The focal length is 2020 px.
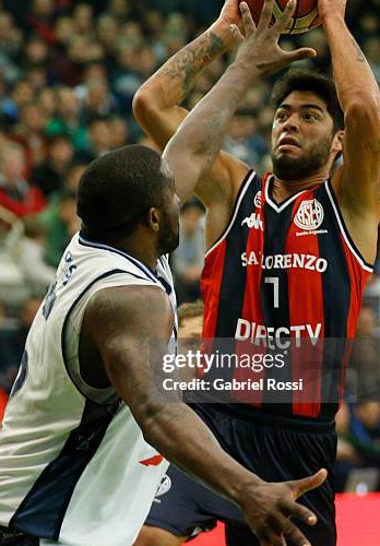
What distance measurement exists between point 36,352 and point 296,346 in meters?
1.97

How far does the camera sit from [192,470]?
4868 millimetres

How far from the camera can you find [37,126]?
1925cm

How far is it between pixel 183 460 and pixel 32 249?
35.6ft

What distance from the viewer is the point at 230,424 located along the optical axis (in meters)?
7.55

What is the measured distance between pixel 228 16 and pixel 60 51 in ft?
50.7

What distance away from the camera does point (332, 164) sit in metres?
8.29

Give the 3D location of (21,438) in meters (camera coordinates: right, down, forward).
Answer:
(-0.48, 0.47, 5.72)

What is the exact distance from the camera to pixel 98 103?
20.9m

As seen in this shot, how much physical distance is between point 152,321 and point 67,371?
488 millimetres

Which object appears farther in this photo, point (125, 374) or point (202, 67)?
point (202, 67)

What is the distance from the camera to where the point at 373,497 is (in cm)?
1217

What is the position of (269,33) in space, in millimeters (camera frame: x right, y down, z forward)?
(288, -873, 7372)

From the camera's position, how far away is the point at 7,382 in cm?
1459

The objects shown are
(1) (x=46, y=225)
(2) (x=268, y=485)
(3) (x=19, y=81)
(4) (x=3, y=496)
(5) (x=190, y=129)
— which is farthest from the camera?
(3) (x=19, y=81)

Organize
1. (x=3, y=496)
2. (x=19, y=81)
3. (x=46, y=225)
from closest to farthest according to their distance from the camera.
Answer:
1. (x=3, y=496)
2. (x=46, y=225)
3. (x=19, y=81)

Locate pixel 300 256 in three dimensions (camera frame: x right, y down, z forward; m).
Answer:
(0.42, -0.06, 7.60)

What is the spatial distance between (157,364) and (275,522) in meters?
0.62

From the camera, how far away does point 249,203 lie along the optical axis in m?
7.92

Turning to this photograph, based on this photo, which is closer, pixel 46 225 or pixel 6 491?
pixel 6 491

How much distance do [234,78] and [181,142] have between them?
0.35 meters

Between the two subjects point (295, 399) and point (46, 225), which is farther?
point (46, 225)

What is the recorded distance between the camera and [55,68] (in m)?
22.4
